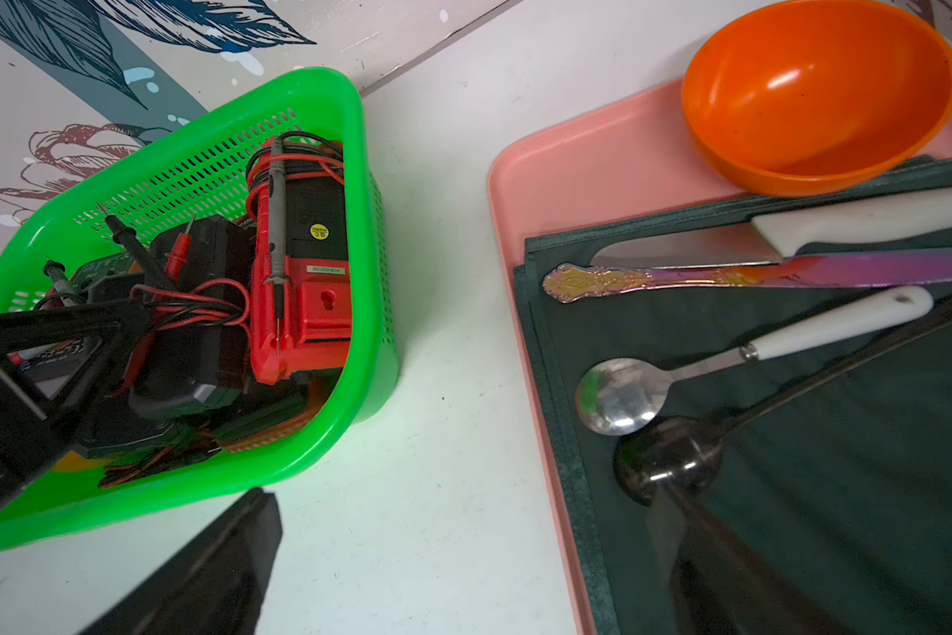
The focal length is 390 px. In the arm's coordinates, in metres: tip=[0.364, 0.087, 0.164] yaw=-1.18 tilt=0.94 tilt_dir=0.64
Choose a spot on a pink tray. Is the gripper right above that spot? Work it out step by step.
Pink tray: at (615, 165)
Spot straight below the gripper: (548, 492)
Offset right in the image: about 0.067 m
Offset up in the image: about 0.200 m
Image right, in the arm's axes = (cos(yaw), sin(yaw)) = (cos(-1.18), sin(-1.18)) = (0.381, -0.925)
Image up, in the arm's axes = (-sin(yaw), cos(yaw)) = (0.925, 0.381)
Move = offset right * image right + offset up * image up = 0.067 * (0.381, -0.925) + 0.200 * (0.925, 0.381) = (0.211, 0.014) m
New position = tip + move = (0.364, 0.087) + (0.211, 0.014) = (0.575, 0.101) m
Length of the move = sqrt(0.211^2 + 0.014^2) = 0.211 m
Lined up (within 0.02 m)? 0.211 >= 0.02, so no
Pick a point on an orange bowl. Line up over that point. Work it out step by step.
Orange bowl: at (823, 86)
Spot straight below the gripper: (548, 492)
Offset right in the image: about 0.176 m
Offset up in the image: about 0.194 m
Image right, in the arm's axes = (cos(yaw), sin(yaw)) = (cos(-1.18), sin(-1.18)) = (0.381, -0.925)
Image up, in the arm's axes = (-sin(yaw), cos(yaw)) = (0.925, 0.381)
Move = offset right * image right + offset up * image up = 0.176 * (0.381, -0.925) + 0.194 * (0.925, 0.381) = (0.247, -0.089) m
New position = tip + move = (0.364, 0.087) + (0.247, -0.089) = (0.611, -0.002) m
Length of the move = sqrt(0.247^2 + (-0.089)^2) = 0.263 m
Lined up already (within 0.02 m)? 0.263 >= 0.02, so no
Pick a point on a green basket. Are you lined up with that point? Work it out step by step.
Green basket: at (183, 175)
Spot straight below the gripper: (548, 492)
Offset right in the image: about -0.283 m
Offset up in the image: about 0.228 m
Image right, in the arm's axes = (cos(yaw), sin(yaw)) = (cos(-1.18), sin(-1.18)) = (0.381, -0.925)
Image up, in the arm's axes = (-sin(yaw), cos(yaw)) = (0.925, 0.381)
Move = offset right * image right + offset up * image up = -0.283 * (0.381, -0.925) + 0.228 * (0.925, 0.381) = (0.103, 0.349) m
New position = tip + move = (0.364, 0.087) + (0.103, 0.349) = (0.467, 0.436) m
Length of the move = sqrt(0.103^2 + 0.349^2) = 0.364 m
Lined up (within 0.02 m)? 0.364 >= 0.02, so no
